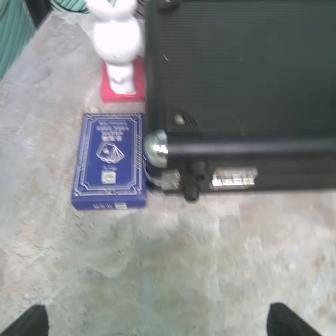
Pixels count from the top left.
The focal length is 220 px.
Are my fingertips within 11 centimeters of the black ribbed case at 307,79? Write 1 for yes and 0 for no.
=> 0
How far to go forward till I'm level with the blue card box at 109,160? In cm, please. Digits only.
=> 12.5
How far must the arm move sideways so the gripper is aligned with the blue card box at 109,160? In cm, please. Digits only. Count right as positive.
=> -4.1
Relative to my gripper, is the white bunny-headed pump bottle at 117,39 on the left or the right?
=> left
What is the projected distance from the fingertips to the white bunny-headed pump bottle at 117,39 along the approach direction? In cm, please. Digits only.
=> 16.2
